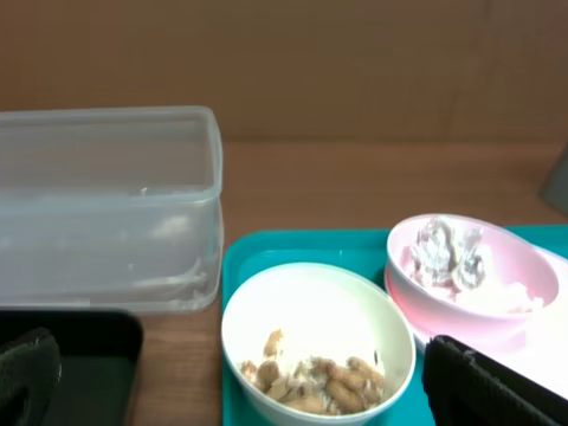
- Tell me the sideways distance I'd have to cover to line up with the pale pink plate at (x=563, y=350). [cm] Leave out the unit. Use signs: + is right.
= 23.6
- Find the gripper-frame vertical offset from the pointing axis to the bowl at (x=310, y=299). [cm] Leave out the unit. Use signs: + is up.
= -11.5
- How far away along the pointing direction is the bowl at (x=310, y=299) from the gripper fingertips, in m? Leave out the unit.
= 0.164
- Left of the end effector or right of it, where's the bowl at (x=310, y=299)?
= right
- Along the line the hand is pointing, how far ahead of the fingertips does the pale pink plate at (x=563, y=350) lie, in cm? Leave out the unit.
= 13.7
